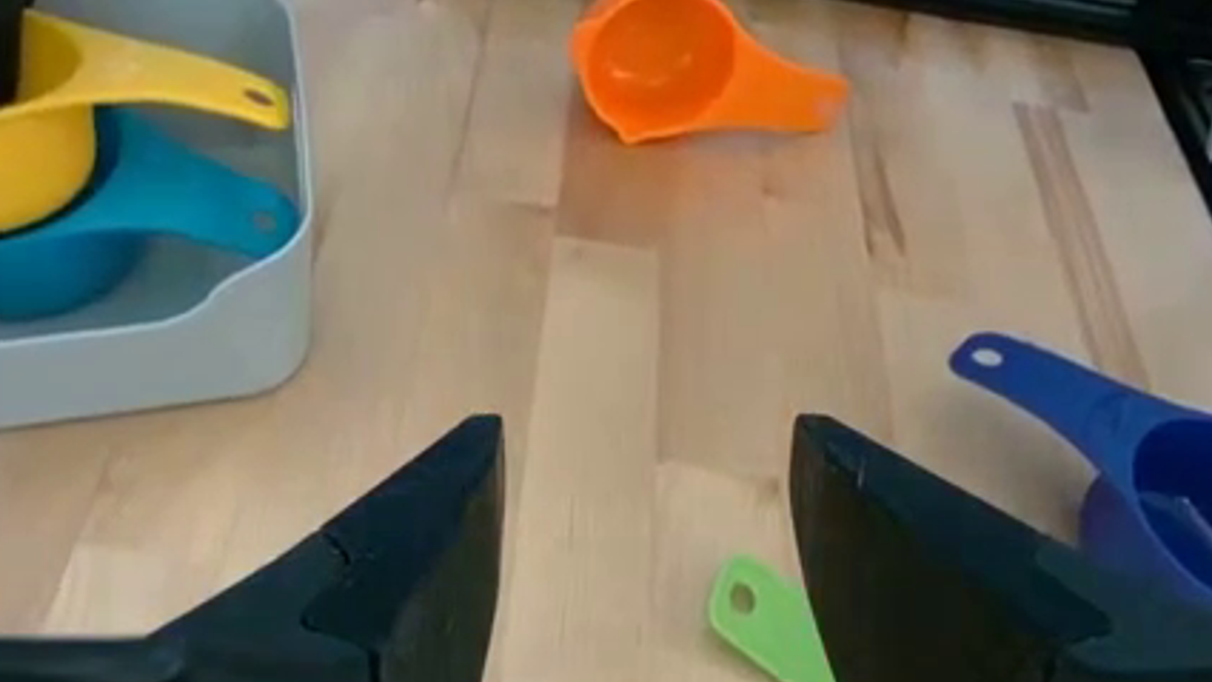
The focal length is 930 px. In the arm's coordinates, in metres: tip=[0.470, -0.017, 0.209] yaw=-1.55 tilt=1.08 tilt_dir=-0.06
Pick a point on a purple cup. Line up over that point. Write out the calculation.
Purple cup: pixel (1193, 512)
Going straight down, the gripper lands: below the picture
Error right in the picture ≈ 0.255 m
Error up in the picture ≈ 0.109 m
Picture right, in the arm's axes = (cos(yaw), sin(yaw)) = (cos(-1.55), sin(-1.55)) = (0.021, -1.000)
Picture up, in the arm's axes = (-sin(yaw), cos(yaw)) = (1.000, 0.021)
Move = error right * picture right + error up * picture up = 0.255 * (0.021, -1.000) + 0.109 * (1.000, 0.021) = (0.114, -0.253) m
Goal = tip + move = (0.470, -0.017) + (0.114, -0.253) = (0.584, -0.270) m
Distance to move = sqrt(0.114^2 + (-0.253)^2) = 0.277 m
Lined up to begin with (within 0.02 m)? 0.277 >= 0.02, so no
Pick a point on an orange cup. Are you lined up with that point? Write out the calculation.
Orange cup: pixel (680, 52)
Going straight down, the gripper lands: below the picture
Error right in the picture ≈ 0.066 m
Error up in the picture ≈ 0.309 m
Picture right, in the arm's axes = (cos(yaw), sin(yaw)) = (cos(-1.55), sin(-1.55)) = (0.021, -1.000)
Picture up, in the arm's axes = (-sin(yaw), cos(yaw)) = (1.000, 0.021)
Move = error right * picture right + error up * picture up = 0.066 * (0.021, -1.000) + 0.309 * (1.000, 0.021) = (0.310, -0.060) m
Goal = tip + move = (0.470, -0.017) + (0.310, -0.060) = (0.780, -0.077) m
Distance to move = sqrt(0.310^2 + (-0.060)^2) = 0.316 m
Lined up (within 0.02 m)? 0.316 >= 0.02, so no
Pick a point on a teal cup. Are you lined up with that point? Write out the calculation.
Teal cup: pixel (67, 255)
Going straight down, the gripper lands: below the picture
Error right in the picture ≈ -0.159 m
Error up in the picture ≈ 0.160 m
Picture right, in the arm's axes = (cos(yaw), sin(yaw)) = (cos(-1.55), sin(-1.55)) = (0.021, -1.000)
Picture up, in the arm's axes = (-sin(yaw), cos(yaw)) = (1.000, 0.021)
Move = error right * picture right + error up * picture up = -0.159 * (0.021, -1.000) + 0.160 * (1.000, 0.021) = (0.157, 0.162) m
Goal = tip + move = (0.470, -0.017) + (0.157, 0.162) = (0.627, 0.145) m
Distance to move = sqrt(0.157^2 + 0.162^2) = 0.226 m
Lined up (within 0.02 m)? 0.226 >= 0.02, so no
